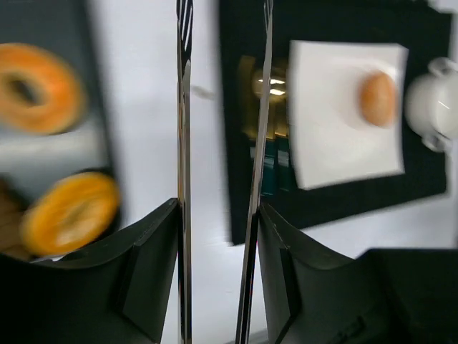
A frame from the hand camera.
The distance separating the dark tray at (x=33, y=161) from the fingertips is 10.7 inches.
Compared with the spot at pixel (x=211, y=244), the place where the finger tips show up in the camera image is higher.
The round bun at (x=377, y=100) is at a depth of 17.1 inches.
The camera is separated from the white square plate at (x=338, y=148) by 17.4 inches.
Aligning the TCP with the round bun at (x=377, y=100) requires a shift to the right.
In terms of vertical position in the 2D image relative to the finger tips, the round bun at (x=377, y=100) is further up.
